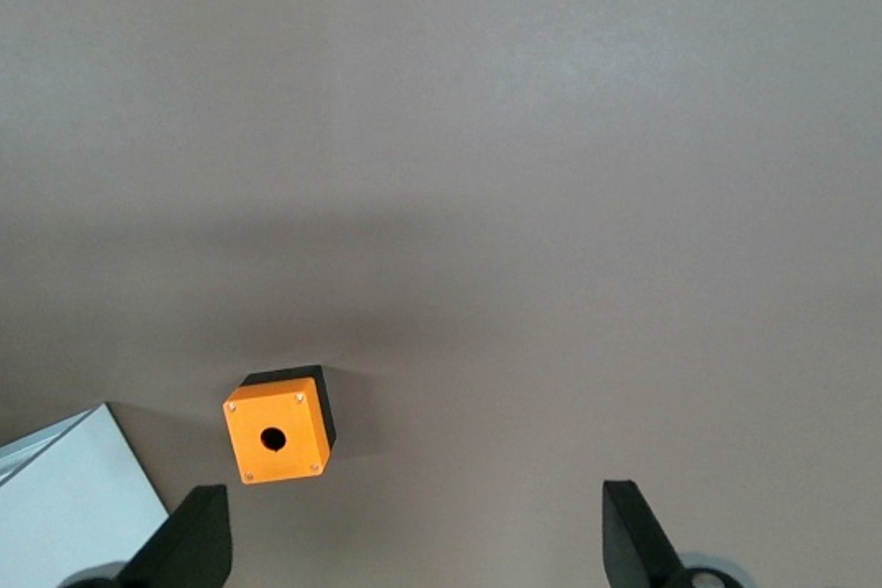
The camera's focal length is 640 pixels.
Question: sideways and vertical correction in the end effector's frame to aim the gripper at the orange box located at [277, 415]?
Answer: left: 5.4 inches; down: 4.3 inches

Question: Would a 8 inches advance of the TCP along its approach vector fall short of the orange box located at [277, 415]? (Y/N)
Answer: Y

